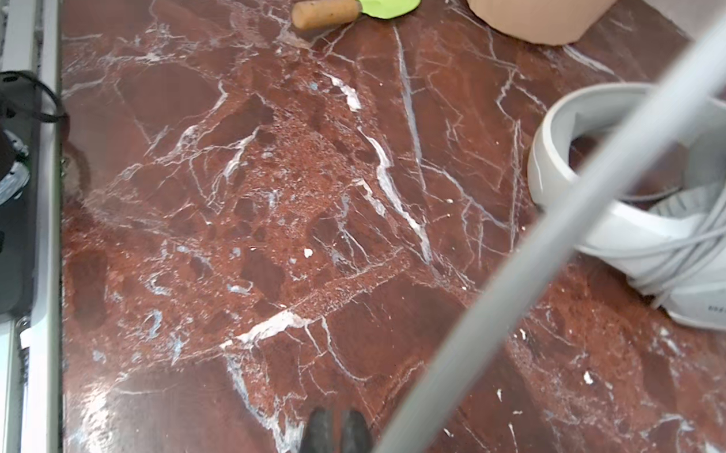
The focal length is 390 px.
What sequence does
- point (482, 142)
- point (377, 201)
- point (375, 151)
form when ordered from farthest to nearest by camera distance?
point (482, 142) → point (375, 151) → point (377, 201)

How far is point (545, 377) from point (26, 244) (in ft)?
1.076

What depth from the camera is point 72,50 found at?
32.2 centimetres

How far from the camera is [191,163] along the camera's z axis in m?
0.285

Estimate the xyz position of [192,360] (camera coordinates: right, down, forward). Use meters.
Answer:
(-0.098, 0.071, 0.218)

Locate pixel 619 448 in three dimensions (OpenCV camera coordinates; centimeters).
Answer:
(14.5, 11.8, 24.2)

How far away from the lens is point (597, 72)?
441 mm

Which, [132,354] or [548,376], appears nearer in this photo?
[132,354]

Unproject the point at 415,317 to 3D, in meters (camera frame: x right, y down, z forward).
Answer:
(0.032, 0.054, 0.257)

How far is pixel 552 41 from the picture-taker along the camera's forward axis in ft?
1.448

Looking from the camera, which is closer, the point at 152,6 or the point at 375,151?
the point at 375,151

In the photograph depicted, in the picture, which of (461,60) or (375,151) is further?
(461,60)

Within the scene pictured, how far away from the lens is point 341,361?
23.4 centimetres

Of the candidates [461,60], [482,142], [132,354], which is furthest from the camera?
[461,60]

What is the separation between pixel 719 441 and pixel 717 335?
0.070 metres

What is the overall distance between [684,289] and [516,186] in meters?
0.124

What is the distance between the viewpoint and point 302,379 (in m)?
0.225

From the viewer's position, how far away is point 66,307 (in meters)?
0.218

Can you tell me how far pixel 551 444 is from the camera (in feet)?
0.772

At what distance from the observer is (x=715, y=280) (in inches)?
9.31

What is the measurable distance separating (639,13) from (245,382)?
2.064ft

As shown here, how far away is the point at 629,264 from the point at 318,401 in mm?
204

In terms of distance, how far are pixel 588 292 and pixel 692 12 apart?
48.2 cm
